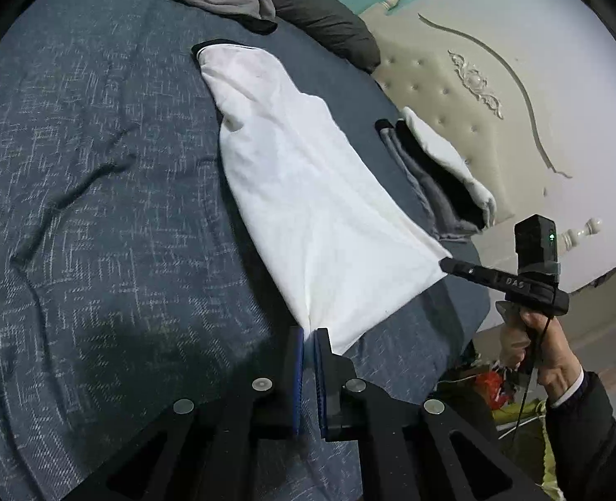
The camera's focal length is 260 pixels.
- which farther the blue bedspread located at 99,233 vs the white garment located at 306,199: white garment
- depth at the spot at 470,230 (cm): 57.7
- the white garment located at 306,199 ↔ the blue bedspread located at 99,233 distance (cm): 14.8
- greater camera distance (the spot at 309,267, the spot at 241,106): spot at 241,106
